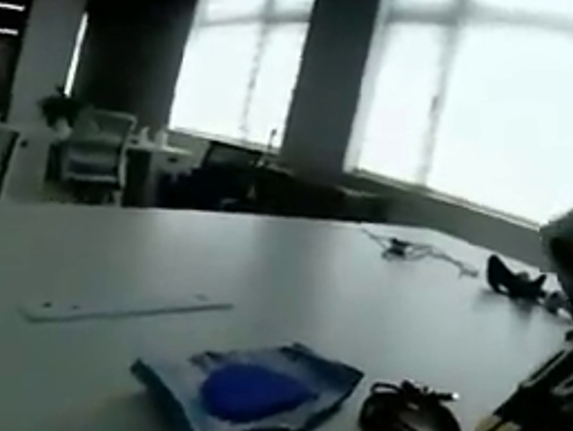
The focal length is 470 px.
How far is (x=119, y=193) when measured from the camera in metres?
3.356

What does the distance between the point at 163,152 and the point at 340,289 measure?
9.105 feet

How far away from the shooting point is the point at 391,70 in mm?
2960

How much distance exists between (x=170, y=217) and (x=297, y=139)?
2.407 m

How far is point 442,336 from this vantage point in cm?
72.0

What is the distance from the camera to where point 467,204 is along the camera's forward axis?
99.33 inches

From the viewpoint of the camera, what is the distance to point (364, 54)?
120.73 inches

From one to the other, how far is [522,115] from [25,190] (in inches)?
120.87

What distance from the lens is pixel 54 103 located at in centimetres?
332.4

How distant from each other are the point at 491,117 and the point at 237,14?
2.684 meters

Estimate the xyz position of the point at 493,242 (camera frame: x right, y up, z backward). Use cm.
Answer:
(111.9, -12.9, -237.8)

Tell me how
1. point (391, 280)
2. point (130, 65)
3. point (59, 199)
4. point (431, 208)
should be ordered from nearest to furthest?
point (391, 280)
point (431, 208)
point (59, 199)
point (130, 65)

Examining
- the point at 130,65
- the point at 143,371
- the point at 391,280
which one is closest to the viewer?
the point at 143,371

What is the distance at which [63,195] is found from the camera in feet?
9.946

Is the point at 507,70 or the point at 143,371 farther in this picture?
the point at 507,70

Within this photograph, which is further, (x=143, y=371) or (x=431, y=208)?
(x=431, y=208)

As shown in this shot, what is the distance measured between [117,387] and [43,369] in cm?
7.3

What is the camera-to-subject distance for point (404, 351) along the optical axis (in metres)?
0.625

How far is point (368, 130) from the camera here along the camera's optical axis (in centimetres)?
305.3

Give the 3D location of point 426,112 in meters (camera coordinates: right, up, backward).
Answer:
(0.856, 0.631, -2.755)

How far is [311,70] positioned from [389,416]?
10.730 ft

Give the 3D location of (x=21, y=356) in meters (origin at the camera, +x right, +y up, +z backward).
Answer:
(-0.251, -0.130, -0.383)

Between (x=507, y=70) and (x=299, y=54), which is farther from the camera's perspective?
(x=299, y=54)
